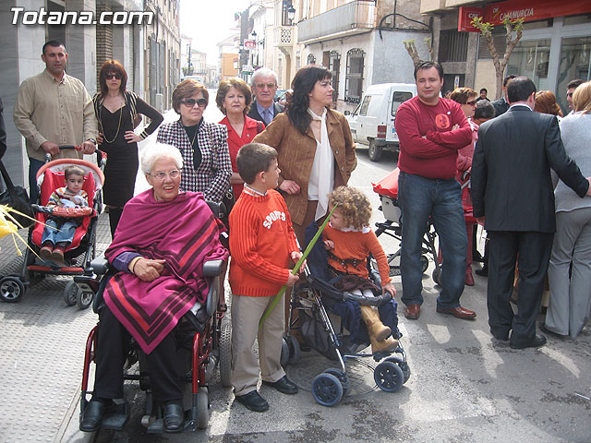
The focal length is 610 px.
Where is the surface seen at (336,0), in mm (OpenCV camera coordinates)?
(2462, -13249, 36750)

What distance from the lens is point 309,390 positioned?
13.3 feet

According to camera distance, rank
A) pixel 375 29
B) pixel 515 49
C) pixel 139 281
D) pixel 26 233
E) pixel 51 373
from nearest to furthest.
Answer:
pixel 139 281 < pixel 51 373 < pixel 26 233 < pixel 515 49 < pixel 375 29

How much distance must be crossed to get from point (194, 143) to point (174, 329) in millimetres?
1846

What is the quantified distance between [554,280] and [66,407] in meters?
3.81

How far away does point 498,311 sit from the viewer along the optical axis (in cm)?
498

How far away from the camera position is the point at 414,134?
5074mm

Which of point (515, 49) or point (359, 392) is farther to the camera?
point (515, 49)

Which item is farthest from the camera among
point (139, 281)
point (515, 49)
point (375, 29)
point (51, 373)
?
point (375, 29)

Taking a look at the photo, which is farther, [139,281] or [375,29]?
[375,29]

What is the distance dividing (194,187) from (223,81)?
1.27 meters

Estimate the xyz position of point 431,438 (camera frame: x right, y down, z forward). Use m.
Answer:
(0.79, 1.26, 3.54)

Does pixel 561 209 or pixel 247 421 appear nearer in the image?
pixel 247 421

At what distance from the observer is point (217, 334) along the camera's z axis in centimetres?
411

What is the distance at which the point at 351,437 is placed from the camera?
3529mm

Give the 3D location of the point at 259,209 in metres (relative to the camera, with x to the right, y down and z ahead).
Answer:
(-0.22, -0.08, 3.77)

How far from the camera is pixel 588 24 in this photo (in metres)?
17.0

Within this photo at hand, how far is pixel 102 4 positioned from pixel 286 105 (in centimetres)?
1297

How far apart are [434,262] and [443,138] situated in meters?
2.06

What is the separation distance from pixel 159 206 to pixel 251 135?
187cm

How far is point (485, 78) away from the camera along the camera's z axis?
22719mm

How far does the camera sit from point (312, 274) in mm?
4176

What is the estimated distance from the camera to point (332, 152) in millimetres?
4746
